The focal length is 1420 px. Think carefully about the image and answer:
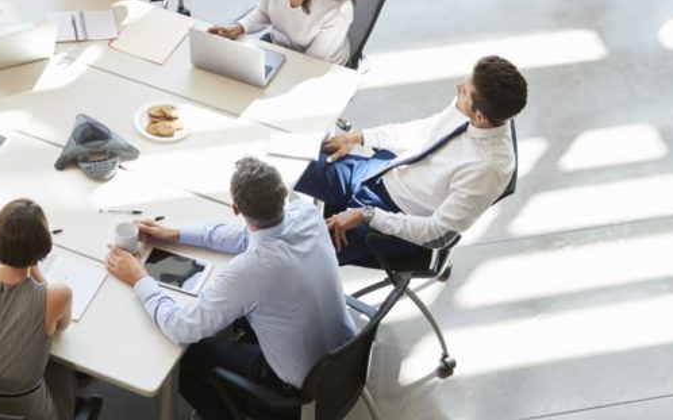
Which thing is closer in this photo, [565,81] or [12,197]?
[12,197]

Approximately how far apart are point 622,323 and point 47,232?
2.54 m

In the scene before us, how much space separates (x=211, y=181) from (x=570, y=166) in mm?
1961

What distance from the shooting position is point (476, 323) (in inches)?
222

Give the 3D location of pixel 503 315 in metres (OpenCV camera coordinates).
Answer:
(0.65, 0.41, 5.68)

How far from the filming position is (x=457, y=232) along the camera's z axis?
5018mm

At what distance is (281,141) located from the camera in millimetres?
5130

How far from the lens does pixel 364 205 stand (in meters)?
5.24

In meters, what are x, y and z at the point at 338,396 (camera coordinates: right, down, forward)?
(0.00, 0.59, 4.60)

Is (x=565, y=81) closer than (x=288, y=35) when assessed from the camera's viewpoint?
No

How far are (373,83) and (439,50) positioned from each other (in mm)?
416

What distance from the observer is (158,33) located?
550cm

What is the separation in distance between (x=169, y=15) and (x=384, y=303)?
6.06 feet

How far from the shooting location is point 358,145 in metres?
5.44

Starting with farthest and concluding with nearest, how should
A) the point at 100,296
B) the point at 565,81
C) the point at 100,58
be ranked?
the point at 565,81 > the point at 100,58 > the point at 100,296

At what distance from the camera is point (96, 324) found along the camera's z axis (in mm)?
4452

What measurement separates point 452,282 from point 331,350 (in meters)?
1.35

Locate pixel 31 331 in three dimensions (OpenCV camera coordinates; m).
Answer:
(-0.90, 0.36, 4.17)

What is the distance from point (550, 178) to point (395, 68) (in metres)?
0.91

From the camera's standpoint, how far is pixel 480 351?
5.54 meters

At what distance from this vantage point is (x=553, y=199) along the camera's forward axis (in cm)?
613

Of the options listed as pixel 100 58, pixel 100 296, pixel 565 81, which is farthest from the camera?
pixel 565 81

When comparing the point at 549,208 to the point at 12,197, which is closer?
the point at 12,197
